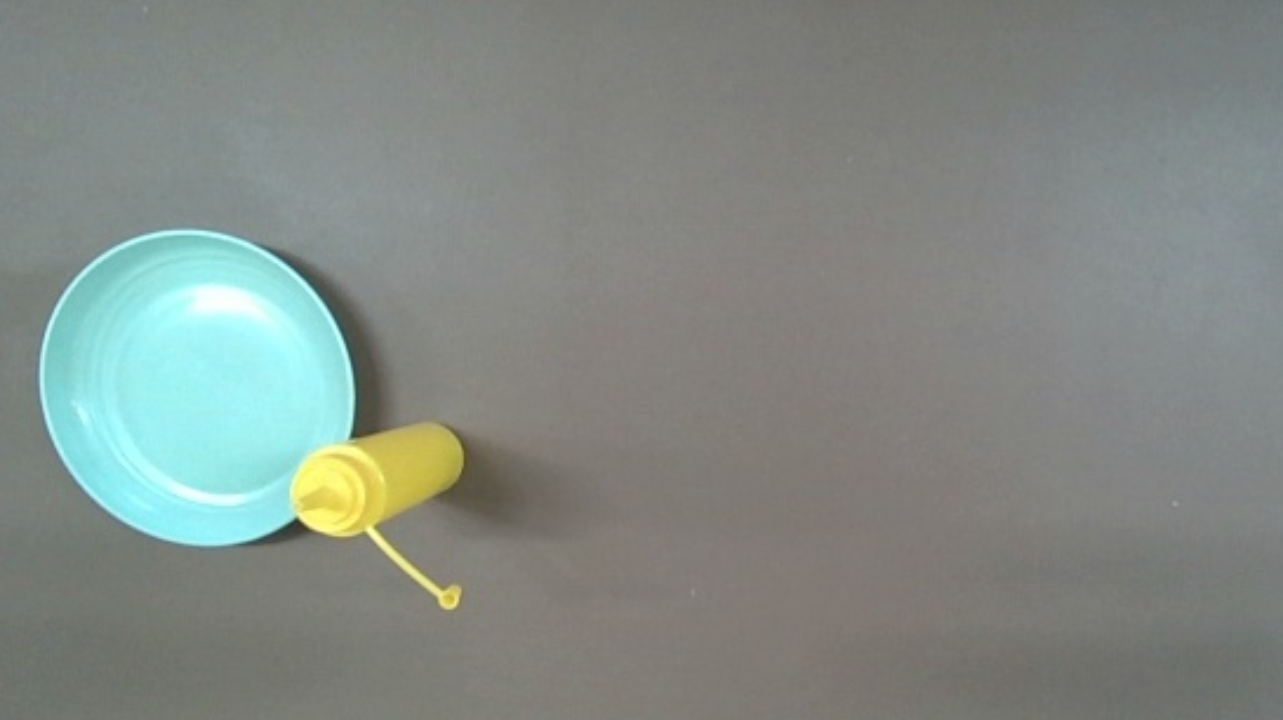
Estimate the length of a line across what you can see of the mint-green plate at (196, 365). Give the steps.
Physical size ~ 19.9 cm
Edges: (106, 510), (278, 260)
Size in the image = sqrt((278 - 106)**2 + (510 - 260)**2) = 303 px
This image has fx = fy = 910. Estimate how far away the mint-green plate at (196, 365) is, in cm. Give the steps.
Depth = focal length * physical size / size in the image = 910 * 19.9 / 303 = 59.8 cm
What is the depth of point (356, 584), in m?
0.607
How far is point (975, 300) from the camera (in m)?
0.580
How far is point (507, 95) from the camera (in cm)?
56.9
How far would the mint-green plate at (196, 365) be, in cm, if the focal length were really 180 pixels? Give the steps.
Depth = focal length * physical size / size in the image = 180 * 19.9 / 303 = 11.8 cm
